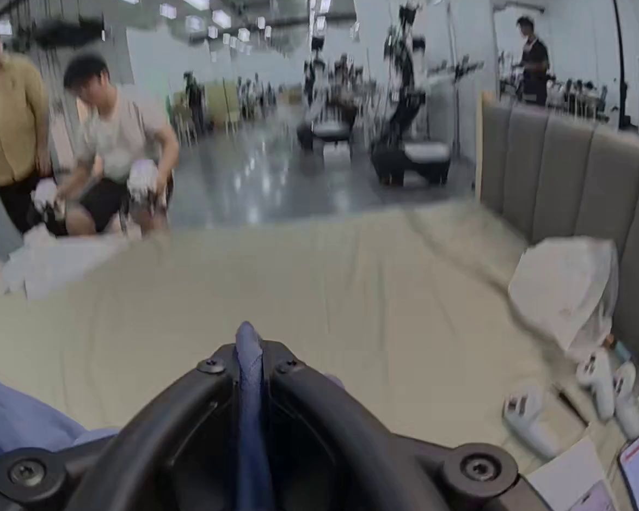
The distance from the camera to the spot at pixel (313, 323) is 63 centimetres.
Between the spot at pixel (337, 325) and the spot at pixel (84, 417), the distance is 51 centimetres.
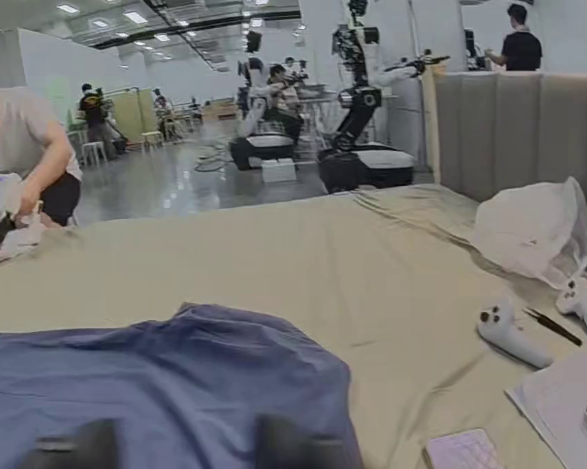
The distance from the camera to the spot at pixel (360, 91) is 274 centimetres.
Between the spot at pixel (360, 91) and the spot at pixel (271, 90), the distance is 162 centimetres.
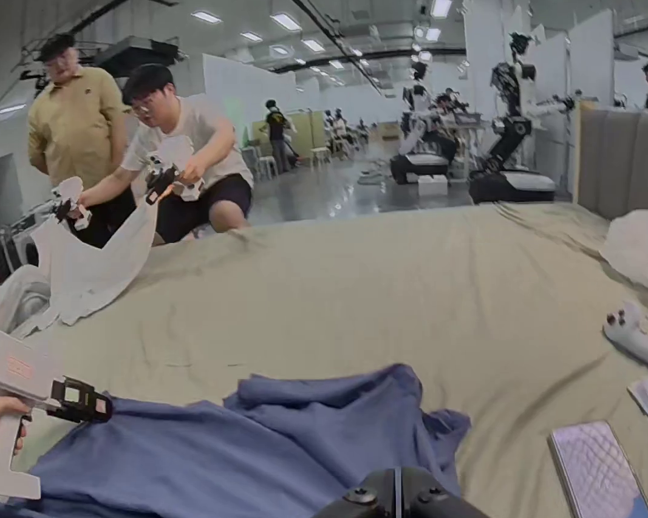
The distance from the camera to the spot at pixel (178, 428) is 37 centimetres.
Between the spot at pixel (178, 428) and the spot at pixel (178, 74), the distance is 798 centimetres.
